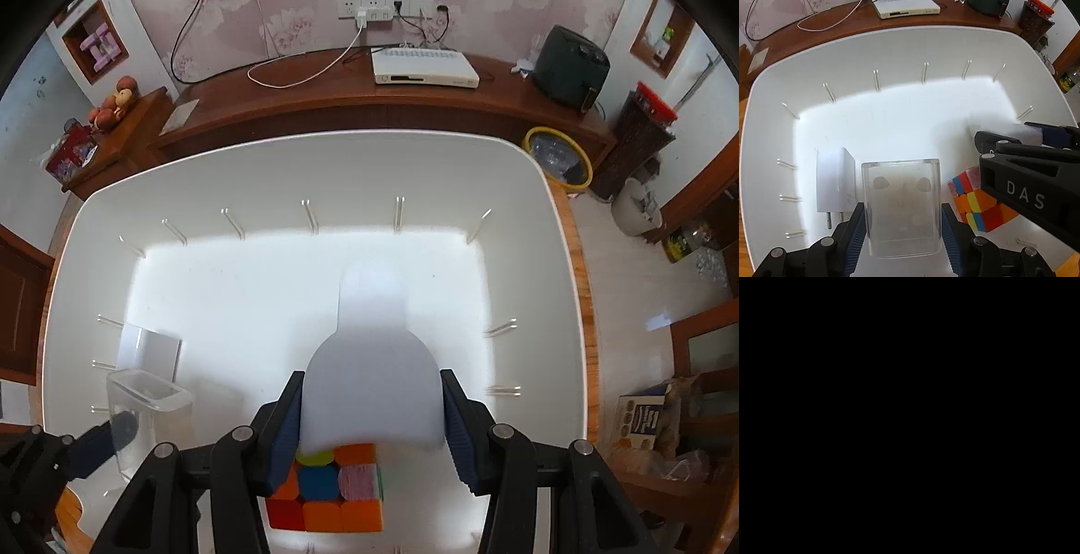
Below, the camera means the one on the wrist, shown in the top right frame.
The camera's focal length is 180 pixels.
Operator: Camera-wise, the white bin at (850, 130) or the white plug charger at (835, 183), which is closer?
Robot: the white plug charger
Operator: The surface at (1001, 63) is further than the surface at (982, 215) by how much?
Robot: 3.6 inches
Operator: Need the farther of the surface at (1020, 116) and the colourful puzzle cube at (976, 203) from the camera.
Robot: the surface at (1020, 116)
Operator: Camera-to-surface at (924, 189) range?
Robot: 4.3 inches
